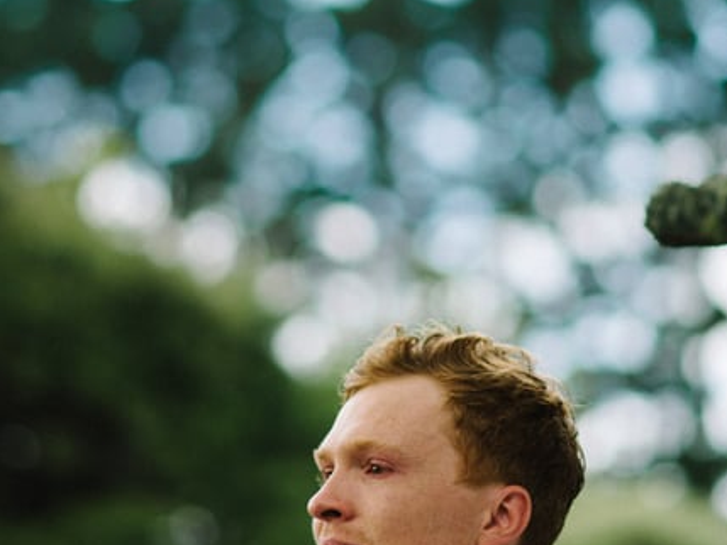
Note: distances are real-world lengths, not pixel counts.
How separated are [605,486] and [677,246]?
74.3ft

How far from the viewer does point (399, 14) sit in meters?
39.3

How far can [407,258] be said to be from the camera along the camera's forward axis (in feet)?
119

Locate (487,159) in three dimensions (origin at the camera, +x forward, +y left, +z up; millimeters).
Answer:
(37165, -2593, 2363)

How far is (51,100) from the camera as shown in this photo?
38429mm

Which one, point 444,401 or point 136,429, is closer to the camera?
point 444,401

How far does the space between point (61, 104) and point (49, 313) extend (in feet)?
50.9

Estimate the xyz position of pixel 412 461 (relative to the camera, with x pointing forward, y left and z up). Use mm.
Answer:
(3226, -89, -340)

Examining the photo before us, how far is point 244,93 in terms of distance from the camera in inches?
1514

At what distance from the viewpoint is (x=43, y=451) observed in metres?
23.8

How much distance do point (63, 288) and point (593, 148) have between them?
51.0 feet

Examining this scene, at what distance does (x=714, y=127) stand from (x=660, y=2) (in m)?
3.51

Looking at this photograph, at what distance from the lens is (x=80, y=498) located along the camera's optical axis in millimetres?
23855

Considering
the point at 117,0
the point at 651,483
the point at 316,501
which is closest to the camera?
the point at 316,501

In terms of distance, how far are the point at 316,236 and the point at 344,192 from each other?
118cm

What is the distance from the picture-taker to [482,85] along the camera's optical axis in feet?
126

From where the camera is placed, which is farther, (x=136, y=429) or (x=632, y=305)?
(x=632, y=305)

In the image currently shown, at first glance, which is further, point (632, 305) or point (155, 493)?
point (632, 305)

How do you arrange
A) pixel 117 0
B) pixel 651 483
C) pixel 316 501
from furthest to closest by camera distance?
pixel 117 0 → pixel 651 483 → pixel 316 501

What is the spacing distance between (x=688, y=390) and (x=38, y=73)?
15559 millimetres

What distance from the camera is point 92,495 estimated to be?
945 inches

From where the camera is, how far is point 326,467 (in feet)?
11.0

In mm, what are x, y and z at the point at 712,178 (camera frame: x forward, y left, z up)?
(4236, -834, 225)
